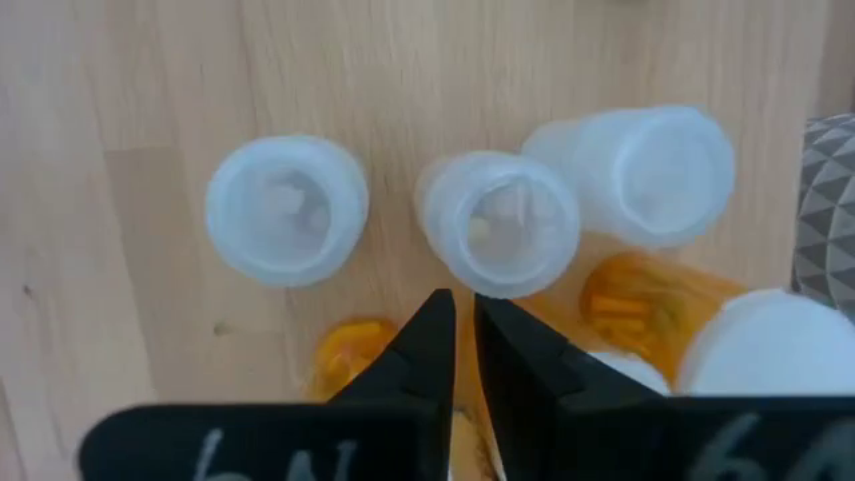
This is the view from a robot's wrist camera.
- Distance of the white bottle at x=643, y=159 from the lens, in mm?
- 96 mm.
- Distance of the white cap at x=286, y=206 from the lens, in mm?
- 90 mm.
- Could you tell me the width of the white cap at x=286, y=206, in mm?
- 32 mm.
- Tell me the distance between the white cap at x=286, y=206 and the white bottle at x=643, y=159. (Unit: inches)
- 3.1 in.
